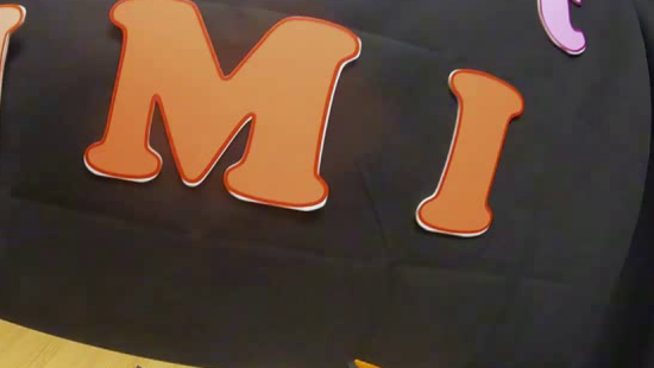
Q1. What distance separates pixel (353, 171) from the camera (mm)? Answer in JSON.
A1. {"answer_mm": 540}

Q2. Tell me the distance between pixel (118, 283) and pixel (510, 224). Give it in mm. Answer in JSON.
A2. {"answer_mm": 641}

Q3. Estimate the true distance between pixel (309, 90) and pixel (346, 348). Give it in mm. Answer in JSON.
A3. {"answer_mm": 449}

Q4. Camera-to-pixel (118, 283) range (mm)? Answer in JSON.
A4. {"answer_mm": 506}

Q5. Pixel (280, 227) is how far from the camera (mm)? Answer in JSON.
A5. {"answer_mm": 533}

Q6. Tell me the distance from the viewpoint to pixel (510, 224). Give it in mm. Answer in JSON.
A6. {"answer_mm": 615}

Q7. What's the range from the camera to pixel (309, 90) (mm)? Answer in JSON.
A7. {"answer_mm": 508}

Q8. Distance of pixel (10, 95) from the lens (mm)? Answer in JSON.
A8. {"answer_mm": 436}

